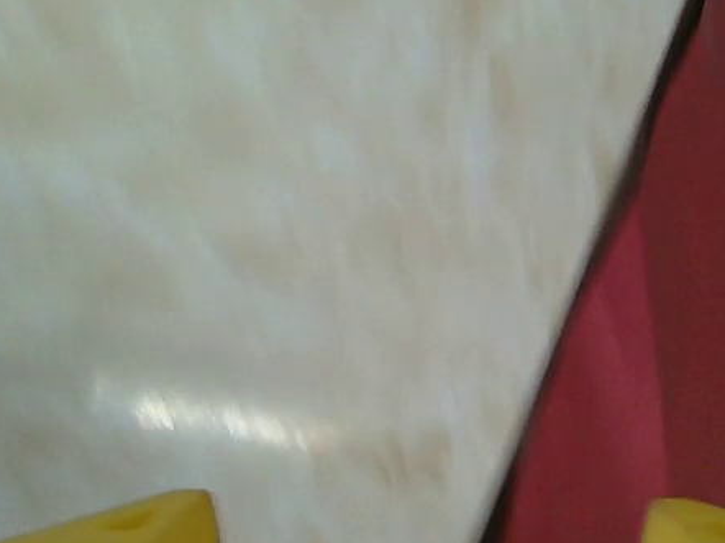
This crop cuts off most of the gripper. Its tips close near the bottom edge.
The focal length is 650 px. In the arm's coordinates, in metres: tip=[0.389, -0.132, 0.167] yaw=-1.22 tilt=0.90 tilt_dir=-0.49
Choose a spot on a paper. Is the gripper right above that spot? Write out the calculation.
Paper: pixel (702, 304)
Spot straight below the gripper: (114, 430)
Offset right in the image ~ 0.372 m
Offset up in the image ~ 0.060 m
Image right, in the arm's axes = (cos(yaw), sin(yaw)) = (cos(-1.22), sin(-1.22)) = (0.344, -0.939)
Image up, in the arm's axes = (-sin(yaw), cos(yaw)) = (0.939, 0.344)
Move = offset right * image right + offset up * image up = 0.372 * (0.344, -0.939) + 0.060 * (0.939, 0.344) = (0.184, -0.329) m
New position = tip + move = (0.389, -0.132) + (0.184, -0.329) = (0.573, -0.461) m
Length of the move = sqrt(0.184**2 + (-0.329)**2) = 0.377 m
Lined up (within 0.02 m)? 0.377 >= 0.02, so no
